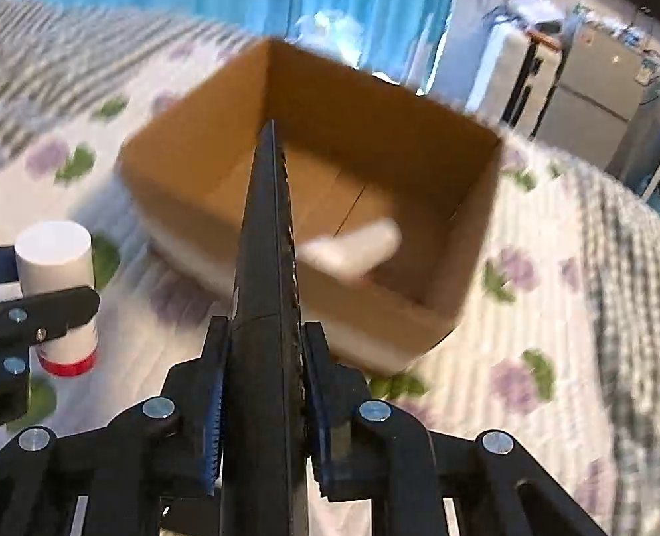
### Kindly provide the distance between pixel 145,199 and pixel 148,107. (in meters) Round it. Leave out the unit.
0.21

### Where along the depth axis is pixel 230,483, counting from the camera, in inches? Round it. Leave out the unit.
3

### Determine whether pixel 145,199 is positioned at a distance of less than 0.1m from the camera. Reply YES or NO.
NO

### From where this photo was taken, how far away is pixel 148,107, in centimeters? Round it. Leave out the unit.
38

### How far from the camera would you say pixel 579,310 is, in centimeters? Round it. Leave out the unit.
34

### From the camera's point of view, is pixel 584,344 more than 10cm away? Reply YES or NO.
YES

